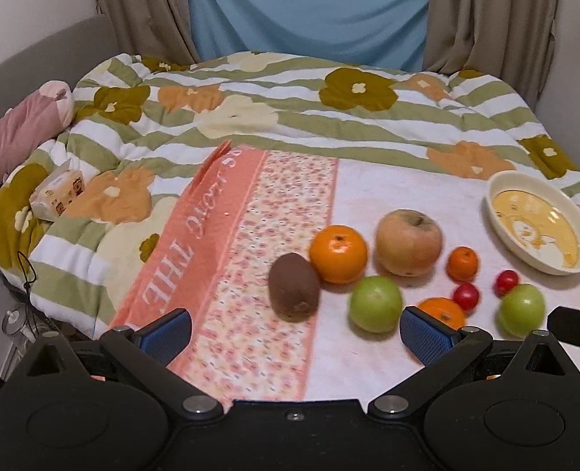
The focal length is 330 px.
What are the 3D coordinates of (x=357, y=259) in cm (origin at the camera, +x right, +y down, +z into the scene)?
(6.4, 2.3, 30.5)

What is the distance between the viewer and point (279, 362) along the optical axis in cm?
27.4

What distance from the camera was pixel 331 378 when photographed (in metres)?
0.262

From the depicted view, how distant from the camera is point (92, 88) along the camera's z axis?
0.959 m

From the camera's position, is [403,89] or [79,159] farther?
[403,89]

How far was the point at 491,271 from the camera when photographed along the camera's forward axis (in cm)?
33.1

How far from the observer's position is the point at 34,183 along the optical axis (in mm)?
646

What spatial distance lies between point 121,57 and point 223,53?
56.9 centimetres

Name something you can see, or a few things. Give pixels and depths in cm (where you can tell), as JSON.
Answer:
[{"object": "small packet", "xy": [58, 192], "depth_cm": 62.3}, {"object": "big apple", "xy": [408, 236], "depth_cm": 29.4}, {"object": "pink pillow", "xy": [23, 131]}, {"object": "cream bowl", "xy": [537, 220], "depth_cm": 37.6}, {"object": "green-striped flowered quilt", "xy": [302, 109], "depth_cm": 94.1}, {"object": "brown kiwi", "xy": [294, 293], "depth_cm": 29.0}]

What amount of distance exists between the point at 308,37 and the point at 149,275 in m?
1.474

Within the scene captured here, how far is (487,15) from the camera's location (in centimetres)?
88.7

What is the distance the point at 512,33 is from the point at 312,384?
157.7 centimetres

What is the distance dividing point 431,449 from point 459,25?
1414 mm

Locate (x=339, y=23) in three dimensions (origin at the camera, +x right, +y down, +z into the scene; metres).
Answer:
(0.227, -1.002, 1.279)

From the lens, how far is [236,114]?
0.940m

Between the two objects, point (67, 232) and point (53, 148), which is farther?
point (53, 148)

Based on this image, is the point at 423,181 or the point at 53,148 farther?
the point at 53,148

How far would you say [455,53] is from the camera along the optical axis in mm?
1055
